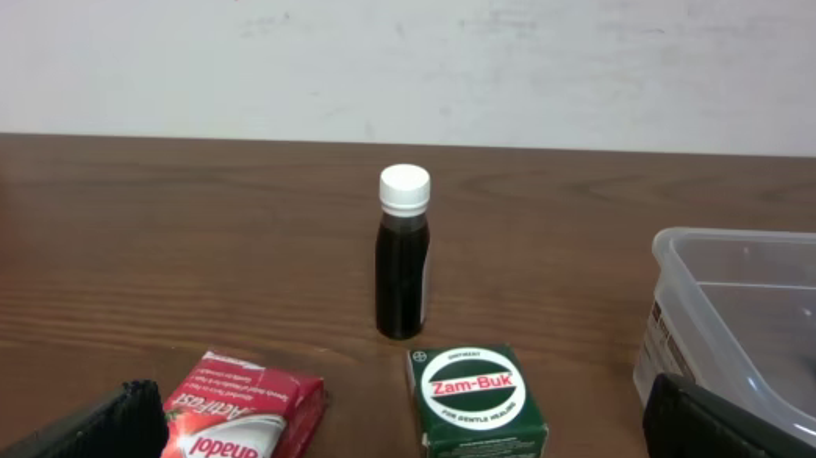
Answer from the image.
From the fingertips, the distance to the container @ (769, 297) comes to 28.5 cm.
From the fingertips, the distance to the green Zam-Buk box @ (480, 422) comes to 18.3 cm.
From the fingertips, the distance to the white cap comes to 20.3 cm.
